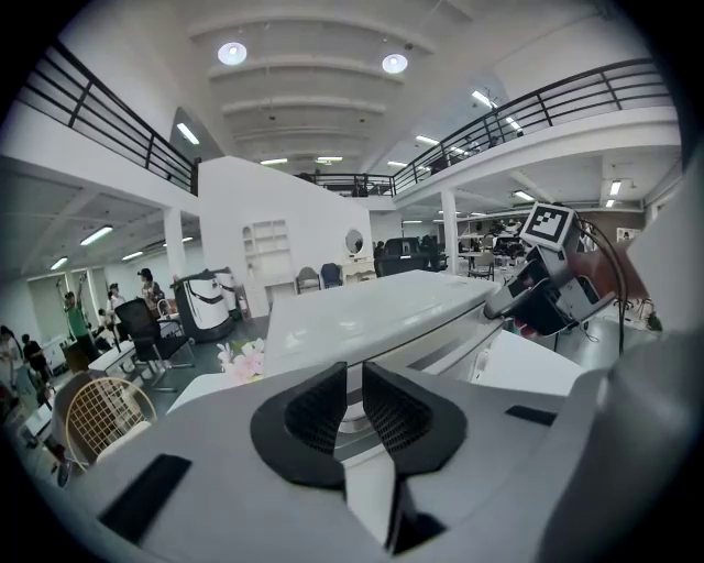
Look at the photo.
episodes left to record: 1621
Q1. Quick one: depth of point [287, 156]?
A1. 5.09 m.

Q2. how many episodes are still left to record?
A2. there are 1621 episodes left to record.

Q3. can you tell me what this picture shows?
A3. it's a fisheye view from behind a black two-fingered gripper, looking over a white table in a big white indoor space with upper-level railings, chairs and some people off to the left.

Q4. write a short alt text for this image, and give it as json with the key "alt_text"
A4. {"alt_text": "fisheye view of a black gripper in front of a white table in a large, bright hall with balcony railings"}

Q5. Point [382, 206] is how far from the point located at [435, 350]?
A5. 5.56 m.

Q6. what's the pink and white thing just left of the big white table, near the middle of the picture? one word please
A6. flowers

